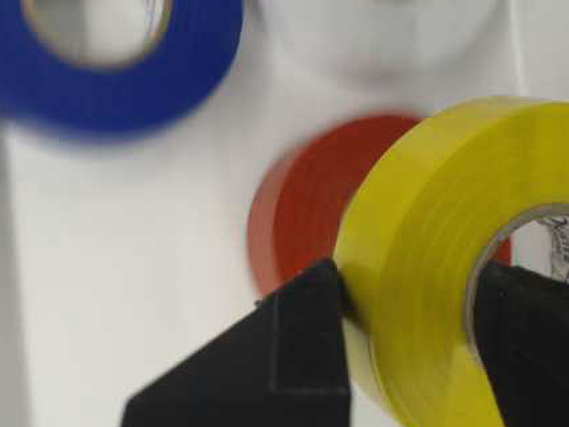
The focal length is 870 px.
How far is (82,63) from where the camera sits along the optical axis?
0.718 ft

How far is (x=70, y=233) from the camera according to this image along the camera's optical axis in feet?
0.755

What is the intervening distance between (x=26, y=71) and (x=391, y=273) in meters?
0.114

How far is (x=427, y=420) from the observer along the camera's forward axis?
6.07 inches

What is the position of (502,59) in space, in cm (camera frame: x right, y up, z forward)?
(7.0, 4.9, 28.4)

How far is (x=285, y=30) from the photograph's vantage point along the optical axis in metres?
0.246

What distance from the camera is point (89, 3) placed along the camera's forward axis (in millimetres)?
240

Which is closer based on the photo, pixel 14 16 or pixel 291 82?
pixel 14 16

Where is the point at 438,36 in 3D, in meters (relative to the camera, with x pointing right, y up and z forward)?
(0.044, 0.050, 0.252)

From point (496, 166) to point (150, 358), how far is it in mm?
120

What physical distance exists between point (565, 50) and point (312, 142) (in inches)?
3.77

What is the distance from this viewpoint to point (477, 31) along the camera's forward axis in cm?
26.3

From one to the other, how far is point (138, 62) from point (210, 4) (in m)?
0.026

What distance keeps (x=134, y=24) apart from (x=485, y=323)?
139 millimetres

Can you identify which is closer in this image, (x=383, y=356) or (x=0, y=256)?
(x=383, y=356)

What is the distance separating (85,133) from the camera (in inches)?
8.54

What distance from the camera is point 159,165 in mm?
241

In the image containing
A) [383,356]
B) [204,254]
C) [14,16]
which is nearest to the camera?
[383,356]

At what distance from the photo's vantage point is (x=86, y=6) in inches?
9.41

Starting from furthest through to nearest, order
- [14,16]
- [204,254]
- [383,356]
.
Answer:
[204,254]
[14,16]
[383,356]

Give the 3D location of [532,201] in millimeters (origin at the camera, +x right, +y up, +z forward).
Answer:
(43, 2, 155)

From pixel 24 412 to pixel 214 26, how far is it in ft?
0.371

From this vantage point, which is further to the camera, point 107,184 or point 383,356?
point 107,184
